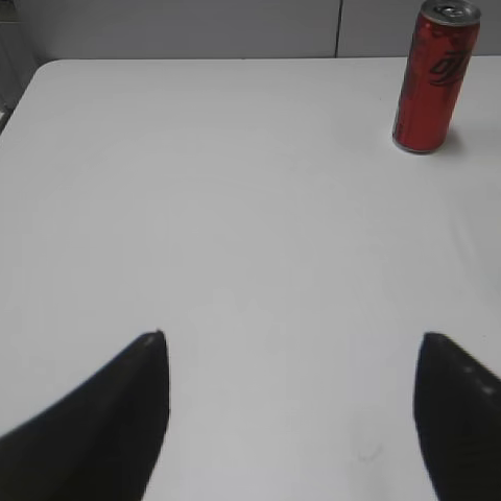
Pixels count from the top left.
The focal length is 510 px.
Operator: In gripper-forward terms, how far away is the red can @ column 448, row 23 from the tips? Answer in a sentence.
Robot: Ignoring sideways offset, the red can @ column 448, row 23 is ahead of the fingertips along the tool axis by 40.3 centimetres.
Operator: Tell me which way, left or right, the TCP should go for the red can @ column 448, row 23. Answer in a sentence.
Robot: To grasp the red can @ column 448, row 23, the jaws have to slide right.
